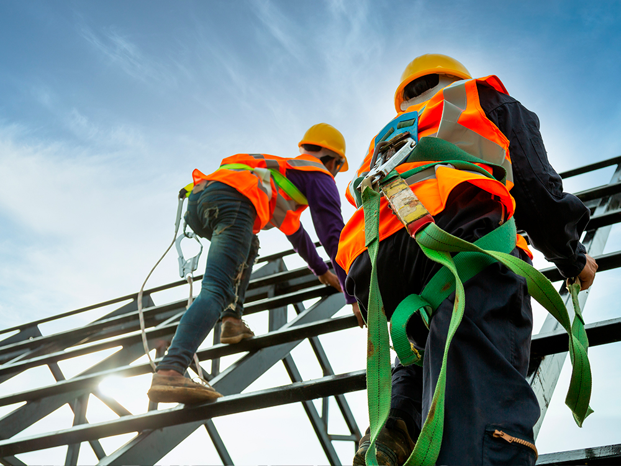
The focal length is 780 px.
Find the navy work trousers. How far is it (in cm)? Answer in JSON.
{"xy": [220, 269], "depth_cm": 326.5}
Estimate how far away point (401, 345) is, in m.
2.089
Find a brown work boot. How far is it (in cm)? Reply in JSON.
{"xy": [180, 390], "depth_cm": 298.1}
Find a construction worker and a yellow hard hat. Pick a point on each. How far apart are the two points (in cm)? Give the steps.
Construction worker: pixel (238, 242), depth ≈ 336.7 cm
Yellow hard hat: pixel (428, 69), depth ≈ 263.0 cm
Difference across the image ≈ 92.7 cm
Depth difference = 336.7 - 263.0 = 73.7 cm
Distance = √(difference across the image² + depth difference²) = √(92.7² + 73.7²) = 118.4 cm
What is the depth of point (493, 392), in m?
1.951
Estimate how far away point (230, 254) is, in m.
3.317
